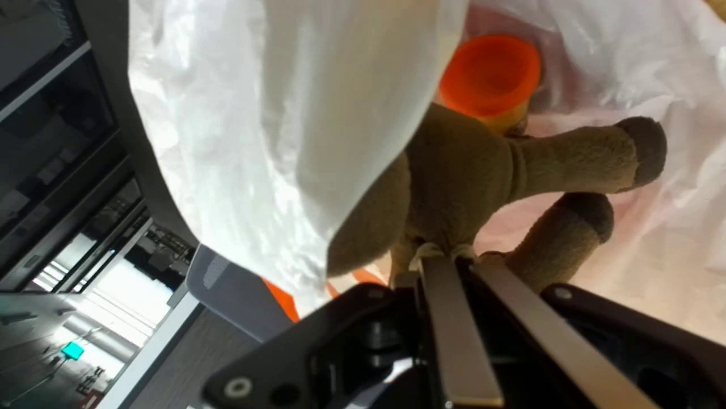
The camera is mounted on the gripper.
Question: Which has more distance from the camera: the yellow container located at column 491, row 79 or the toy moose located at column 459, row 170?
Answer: The yellow container.

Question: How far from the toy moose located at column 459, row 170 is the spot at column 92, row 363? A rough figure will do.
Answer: 621 cm.

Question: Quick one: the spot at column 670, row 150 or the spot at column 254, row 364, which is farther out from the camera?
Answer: The spot at column 670, row 150.

